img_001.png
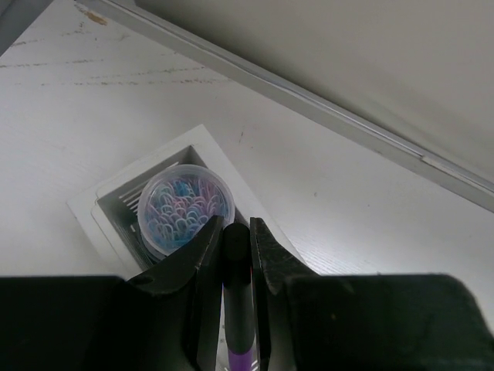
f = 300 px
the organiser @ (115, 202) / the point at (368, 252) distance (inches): 11
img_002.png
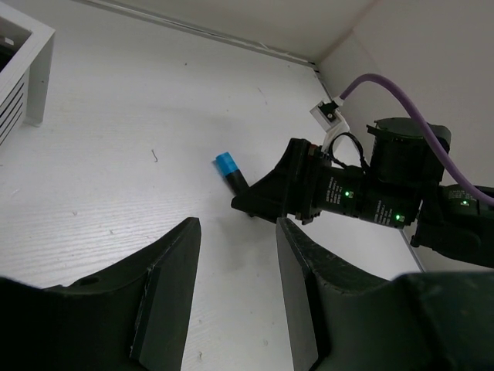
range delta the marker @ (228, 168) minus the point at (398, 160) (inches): 6
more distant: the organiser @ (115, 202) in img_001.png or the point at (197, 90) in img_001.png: point at (197, 90) in img_001.png
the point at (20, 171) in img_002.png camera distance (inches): 12
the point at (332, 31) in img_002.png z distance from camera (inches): 31
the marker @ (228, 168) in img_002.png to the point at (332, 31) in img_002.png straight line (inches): 23
